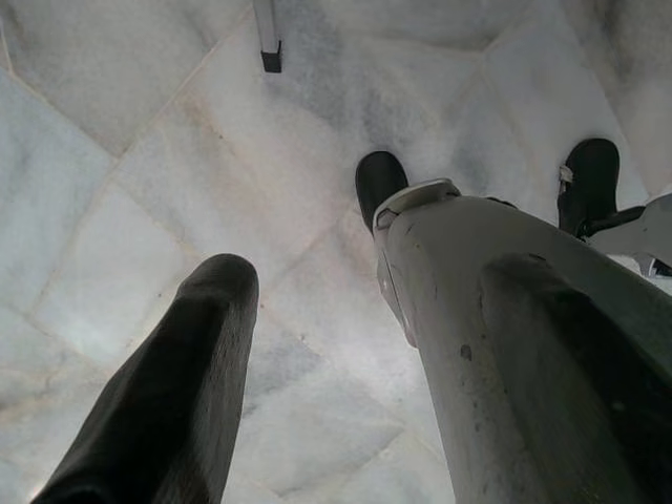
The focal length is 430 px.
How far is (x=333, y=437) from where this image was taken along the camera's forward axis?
2.173 feet

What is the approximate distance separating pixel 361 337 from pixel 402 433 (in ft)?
0.565

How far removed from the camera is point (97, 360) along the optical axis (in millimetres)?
635

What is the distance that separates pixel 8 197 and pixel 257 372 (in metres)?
0.420

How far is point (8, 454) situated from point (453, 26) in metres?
0.910

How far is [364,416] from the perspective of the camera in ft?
2.138

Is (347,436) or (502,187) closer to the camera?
(502,187)

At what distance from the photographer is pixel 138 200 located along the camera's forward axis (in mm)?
576

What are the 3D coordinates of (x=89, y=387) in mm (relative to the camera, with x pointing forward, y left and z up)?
(646, 385, -212)

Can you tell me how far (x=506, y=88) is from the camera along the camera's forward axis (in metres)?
0.542

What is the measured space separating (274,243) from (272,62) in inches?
9.05

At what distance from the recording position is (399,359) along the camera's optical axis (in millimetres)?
628

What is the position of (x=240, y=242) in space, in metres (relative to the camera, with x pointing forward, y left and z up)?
(0.589, 0.139, 0.010)

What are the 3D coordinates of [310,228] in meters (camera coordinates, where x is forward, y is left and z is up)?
(0.585, 0.043, 0.029)

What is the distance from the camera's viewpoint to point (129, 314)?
24.27 inches

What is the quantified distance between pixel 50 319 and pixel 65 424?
17.6 cm

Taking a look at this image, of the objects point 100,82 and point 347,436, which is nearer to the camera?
point 100,82

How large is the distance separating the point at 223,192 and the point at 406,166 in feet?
0.811

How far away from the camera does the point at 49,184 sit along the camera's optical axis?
0.573m

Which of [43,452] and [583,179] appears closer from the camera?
[583,179]

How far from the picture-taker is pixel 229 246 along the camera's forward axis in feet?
1.939
